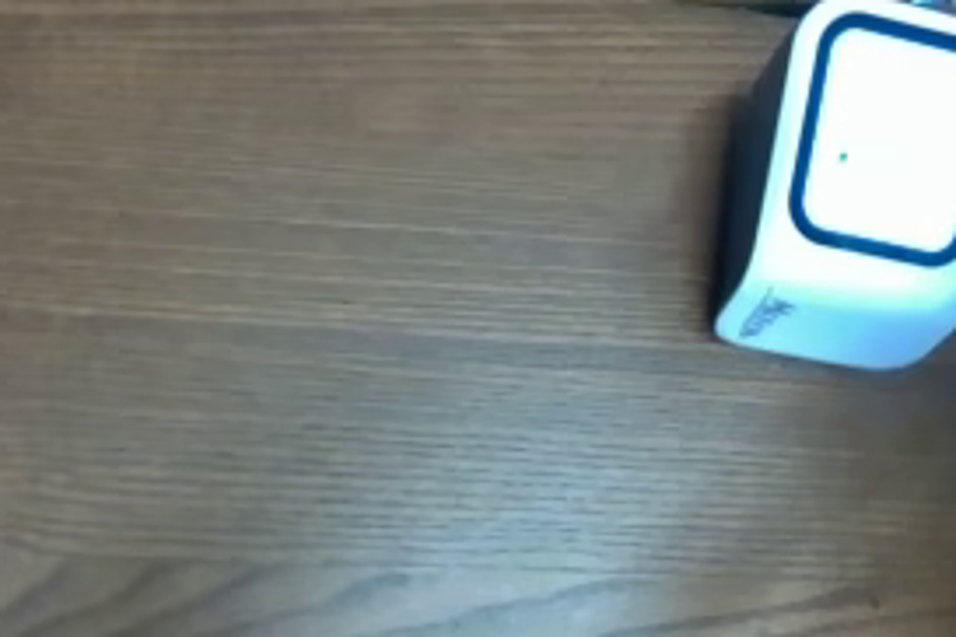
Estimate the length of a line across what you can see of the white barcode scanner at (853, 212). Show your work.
Real span ≈ 13.9 cm
Edge pixels: (825, 362), (894, 1)
Span in the image = √((894 − 825)² + (362 − 1)²) = 368 px
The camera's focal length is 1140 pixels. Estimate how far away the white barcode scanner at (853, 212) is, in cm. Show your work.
Distance = focal length × real span ÷ span in the image = 1140 × 13.9 ÷ 368 = 43.1 cm
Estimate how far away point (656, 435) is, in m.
0.45
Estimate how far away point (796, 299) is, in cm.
42.5
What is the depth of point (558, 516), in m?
0.44
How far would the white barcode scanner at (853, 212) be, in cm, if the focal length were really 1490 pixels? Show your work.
Distance = focal length × real span ÷ span in the image = 1490 × 13.9 ÷ 368 = 56.3 cm
